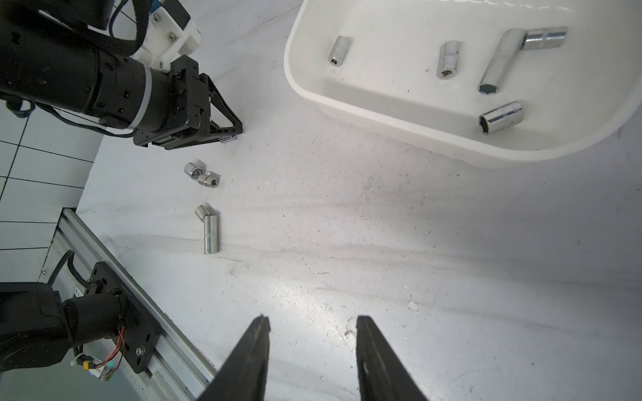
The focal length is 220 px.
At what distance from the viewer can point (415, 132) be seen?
162mm

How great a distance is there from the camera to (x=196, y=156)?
35.5 cm

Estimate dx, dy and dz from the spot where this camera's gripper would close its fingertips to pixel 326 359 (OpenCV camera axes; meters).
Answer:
(0.013, 0.101, 0.136)

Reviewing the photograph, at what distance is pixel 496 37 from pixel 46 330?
575mm

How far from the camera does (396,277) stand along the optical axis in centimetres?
21.5

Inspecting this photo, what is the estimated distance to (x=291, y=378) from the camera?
24.3 cm

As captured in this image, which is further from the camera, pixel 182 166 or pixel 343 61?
pixel 182 166

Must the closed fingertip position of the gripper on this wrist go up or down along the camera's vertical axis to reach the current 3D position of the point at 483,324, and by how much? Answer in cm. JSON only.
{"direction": "down", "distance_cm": 4.4}

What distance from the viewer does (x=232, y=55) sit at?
352mm

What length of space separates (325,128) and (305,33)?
3.62 inches

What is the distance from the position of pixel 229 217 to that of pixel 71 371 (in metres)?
0.435

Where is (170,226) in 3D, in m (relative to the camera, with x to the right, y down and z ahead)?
(-0.227, 0.037, 0.357)

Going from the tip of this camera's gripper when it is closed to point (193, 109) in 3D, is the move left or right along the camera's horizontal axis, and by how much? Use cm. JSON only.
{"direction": "left", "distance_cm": 11.3}

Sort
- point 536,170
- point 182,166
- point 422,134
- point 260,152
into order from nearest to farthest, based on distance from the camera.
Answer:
point 422,134, point 536,170, point 260,152, point 182,166

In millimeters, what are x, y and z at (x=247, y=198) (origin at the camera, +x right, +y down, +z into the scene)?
(-88, -2, 302)

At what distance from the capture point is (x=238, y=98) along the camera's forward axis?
334 mm

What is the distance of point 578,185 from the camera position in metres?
0.173

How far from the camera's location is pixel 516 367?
6.80 inches

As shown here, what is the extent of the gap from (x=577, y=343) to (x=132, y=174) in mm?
603

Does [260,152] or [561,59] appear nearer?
[561,59]

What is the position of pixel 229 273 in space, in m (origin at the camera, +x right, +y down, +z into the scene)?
(-0.110, 0.090, 0.297)

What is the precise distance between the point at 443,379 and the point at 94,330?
0.440 metres

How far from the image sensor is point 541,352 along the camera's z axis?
0.168 m

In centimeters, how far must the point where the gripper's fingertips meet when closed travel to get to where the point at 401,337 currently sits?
15.3

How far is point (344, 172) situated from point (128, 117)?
0.206m

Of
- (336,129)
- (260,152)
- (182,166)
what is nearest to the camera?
(336,129)

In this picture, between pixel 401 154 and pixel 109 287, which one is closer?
pixel 401 154
